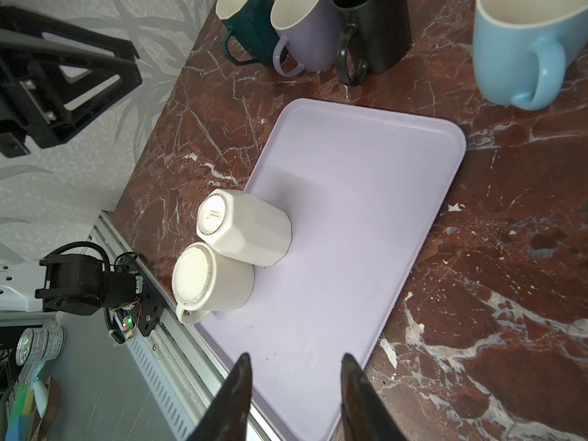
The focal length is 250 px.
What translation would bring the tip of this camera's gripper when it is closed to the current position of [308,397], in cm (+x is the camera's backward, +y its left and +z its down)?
(-19.2, -1.6, 14.0)

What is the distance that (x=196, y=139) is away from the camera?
540 millimetres

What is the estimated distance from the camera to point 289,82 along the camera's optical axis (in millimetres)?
439

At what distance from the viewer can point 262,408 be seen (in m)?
0.307

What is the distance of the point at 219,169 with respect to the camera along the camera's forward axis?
1.558 feet

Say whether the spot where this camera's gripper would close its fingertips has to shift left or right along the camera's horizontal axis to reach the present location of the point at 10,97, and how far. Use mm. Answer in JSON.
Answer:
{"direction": "left", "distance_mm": 186}

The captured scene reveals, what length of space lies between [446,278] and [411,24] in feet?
1.056

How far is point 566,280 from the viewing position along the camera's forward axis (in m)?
0.209

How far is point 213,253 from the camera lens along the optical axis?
31.4cm

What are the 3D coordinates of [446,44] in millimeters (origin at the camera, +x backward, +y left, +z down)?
(-313, -192, -207)

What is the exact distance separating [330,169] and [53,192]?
68.9cm

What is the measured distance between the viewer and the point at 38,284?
0.366m

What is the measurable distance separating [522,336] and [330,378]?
0.186m

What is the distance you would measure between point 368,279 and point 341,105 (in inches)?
8.94

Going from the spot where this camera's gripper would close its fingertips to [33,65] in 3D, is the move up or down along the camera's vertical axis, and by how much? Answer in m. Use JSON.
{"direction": "up", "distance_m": 0.146}

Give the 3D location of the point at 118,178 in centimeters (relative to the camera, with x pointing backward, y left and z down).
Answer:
(-69.3, 49.4, -10.9)

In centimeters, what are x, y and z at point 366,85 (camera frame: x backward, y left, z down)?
(-35.6, -10.4, -18.0)

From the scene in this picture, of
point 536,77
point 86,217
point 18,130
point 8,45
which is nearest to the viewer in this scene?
point 8,45

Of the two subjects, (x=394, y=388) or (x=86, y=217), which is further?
(x=86, y=217)

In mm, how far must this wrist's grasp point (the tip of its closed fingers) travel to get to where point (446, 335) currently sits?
214

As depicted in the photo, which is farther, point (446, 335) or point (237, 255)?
point (237, 255)

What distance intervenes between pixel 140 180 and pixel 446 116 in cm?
65.3

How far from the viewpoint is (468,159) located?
26.8 cm

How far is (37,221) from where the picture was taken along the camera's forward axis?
0.601m

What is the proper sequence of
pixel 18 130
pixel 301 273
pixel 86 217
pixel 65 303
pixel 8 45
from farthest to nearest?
pixel 86 217 → pixel 65 303 → pixel 301 273 → pixel 18 130 → pixel 8 45

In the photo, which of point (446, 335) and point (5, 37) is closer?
point (5, 37)

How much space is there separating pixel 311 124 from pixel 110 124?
0.566m
